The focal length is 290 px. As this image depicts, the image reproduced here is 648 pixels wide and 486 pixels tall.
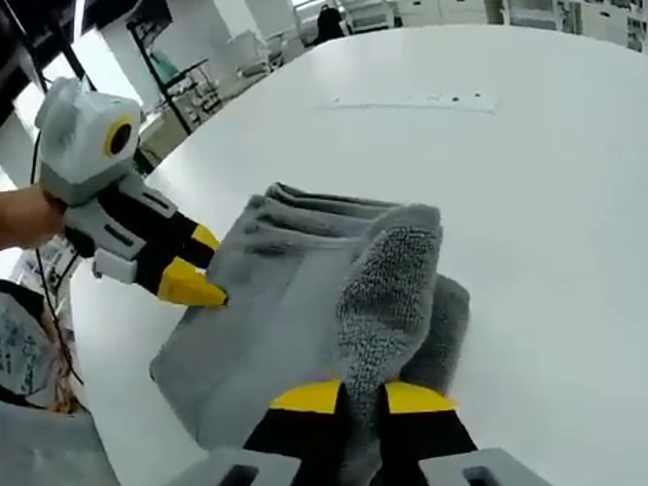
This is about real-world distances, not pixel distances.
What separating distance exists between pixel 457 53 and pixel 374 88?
0.22 m

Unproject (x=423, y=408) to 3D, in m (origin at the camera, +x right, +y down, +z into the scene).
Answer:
(0.032, 0.055, 0.082)

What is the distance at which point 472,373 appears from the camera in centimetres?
14.0

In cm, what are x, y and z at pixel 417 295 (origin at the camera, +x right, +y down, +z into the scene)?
(4.1, 2.3, 12.1)

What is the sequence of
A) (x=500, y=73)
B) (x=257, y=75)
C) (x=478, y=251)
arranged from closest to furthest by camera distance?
(x=478, y=251)
(x=500, y=73)
(x=257, y=75)

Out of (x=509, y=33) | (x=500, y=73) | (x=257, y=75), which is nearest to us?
(x=500, y=73)

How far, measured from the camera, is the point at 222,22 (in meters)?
3.73

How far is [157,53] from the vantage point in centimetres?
136.4

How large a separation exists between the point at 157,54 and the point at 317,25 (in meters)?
1.70

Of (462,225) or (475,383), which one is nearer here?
(475,383)

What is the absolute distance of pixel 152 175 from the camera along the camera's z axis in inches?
26.79

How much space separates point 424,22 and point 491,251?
9.592 feet

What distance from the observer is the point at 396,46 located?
24.04 inches

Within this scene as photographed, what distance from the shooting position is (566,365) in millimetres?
114

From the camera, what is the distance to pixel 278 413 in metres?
0.08

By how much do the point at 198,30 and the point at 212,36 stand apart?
28.0 centimetres

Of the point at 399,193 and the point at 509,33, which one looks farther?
the point at 509,33

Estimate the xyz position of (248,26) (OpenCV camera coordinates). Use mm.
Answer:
(-1278, -3372, 3517)

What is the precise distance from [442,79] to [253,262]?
0.41 metres

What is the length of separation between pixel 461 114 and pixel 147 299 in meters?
0.46

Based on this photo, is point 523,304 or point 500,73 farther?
point 500,73

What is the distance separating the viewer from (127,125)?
15.9 centimetres

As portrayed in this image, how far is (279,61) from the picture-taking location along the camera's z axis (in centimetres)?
330.6
